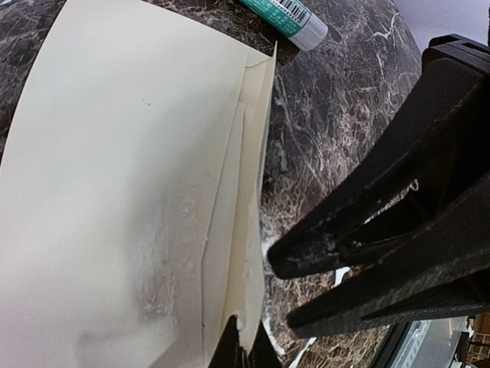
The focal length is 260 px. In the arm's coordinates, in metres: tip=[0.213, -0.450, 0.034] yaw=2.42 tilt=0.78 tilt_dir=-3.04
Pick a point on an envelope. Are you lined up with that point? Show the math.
Envelope: pixel (132, 166)
Spot straight below the gripper: (222, 312)
Offset right in the picture ≈ -0.039 m
Offset up in the picture ≈ 0.062 m
Picture right, in the arm's axes = (cos(yaw), sin(yaw)) = (cos(2.42), sin(2.42)) = (-0.751, 0.661)
Picture up, in the arm's axes = (-sin(yaw), cos(yaw)) = (-0.661, -0.751)
Move = offset right · picture right + offset up · picture up = -0.039 · (-0.751, 0.661) + 0.062 · (-0.661, -0.751) = (-0.012, -0.072) m
Goal = tip + move = (0.213, -0.450) + (-0.012, -0.072) = (0.201, -0.522) m
Length of the move = √((-0.012)² + (-0.072)²) = 0.073 m
Lined up (within 0.02 m)? 0.073 ≥ 0.02, so no
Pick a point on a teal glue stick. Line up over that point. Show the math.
Teal glue stick: pixel (292, 18)
Spot straight below the gripper: (222, 312)
Offset right in the picture ≈ 0.034 m
Offset up in the picture ≈ 0.150 m
Picture right, in the arm's axes = (cos(yaw), sin(yaw)) = (cos(2.42), sin(2.42)) = (-0.751, 0.661)
Picture up, in the arm's axes = (-sin(yaw), cos(yaw)) = (-0.661, -0.751)
Move = offset right · picture right + offset up · picture up = 0.034 · (-0.751, 0.661) + 0.150 · (-0.661, -0.751) = (-0.125, -0.090) m
Goal = tip + move = (0.213, -0.450) + (-0.125, -0.090) = (0.088, -0.540) m
Length of the move = √((-0.125)² + (-0.090)²) = 0.154 m
Lined up before the move (within 0.02 m)? 0.154 ≥ 0.02, so no
